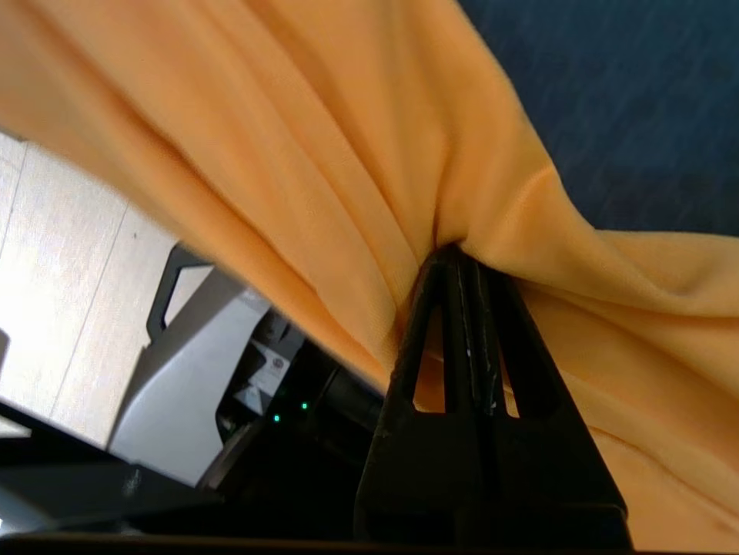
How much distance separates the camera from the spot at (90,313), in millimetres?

1066

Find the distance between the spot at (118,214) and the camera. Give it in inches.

37.0

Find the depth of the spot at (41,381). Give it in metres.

1.211

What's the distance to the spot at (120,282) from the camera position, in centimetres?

100.2

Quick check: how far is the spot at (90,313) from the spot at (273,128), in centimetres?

108.1

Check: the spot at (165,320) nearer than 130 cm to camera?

Yes

